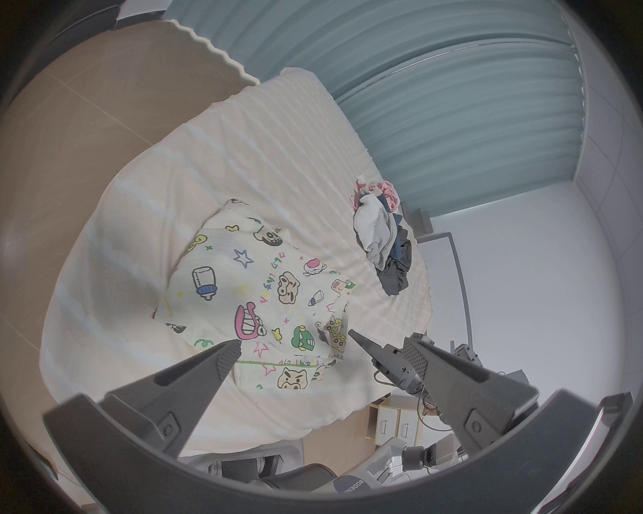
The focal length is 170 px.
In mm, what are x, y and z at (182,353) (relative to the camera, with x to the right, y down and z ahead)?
(-153, 106, 143)

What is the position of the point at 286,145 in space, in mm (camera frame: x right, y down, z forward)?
(-90, -284, 391)

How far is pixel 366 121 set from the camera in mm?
1153

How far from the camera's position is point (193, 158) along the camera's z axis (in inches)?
8.05

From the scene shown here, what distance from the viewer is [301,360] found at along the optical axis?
26.0 centimetres

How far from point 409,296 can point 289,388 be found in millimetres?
1065

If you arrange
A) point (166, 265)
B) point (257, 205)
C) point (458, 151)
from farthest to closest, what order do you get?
point (458, 151) > point (257, 205) > point (166, 265)

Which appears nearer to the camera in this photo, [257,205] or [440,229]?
[257,205]

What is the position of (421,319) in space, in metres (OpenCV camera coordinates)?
(0.773, 0.485, 1.188)

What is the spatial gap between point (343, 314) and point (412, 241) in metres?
1.50

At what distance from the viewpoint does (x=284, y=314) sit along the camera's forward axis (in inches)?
9.30

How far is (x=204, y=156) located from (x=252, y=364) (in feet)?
1.04

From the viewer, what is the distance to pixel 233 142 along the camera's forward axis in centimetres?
26.9

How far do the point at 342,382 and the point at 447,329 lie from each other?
5.022 ft

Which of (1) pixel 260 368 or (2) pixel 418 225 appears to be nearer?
(1) pixel 260 368

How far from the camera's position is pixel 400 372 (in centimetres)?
19.5

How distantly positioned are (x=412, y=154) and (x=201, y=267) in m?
1.78

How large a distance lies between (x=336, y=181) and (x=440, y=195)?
5.810ft

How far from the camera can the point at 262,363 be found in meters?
0.21

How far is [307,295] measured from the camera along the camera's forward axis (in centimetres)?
28.0

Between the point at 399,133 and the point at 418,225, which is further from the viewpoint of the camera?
the point at 418,225

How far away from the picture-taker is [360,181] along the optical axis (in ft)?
2.46

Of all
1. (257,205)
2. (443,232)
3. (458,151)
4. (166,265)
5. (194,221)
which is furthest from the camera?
(443,232)
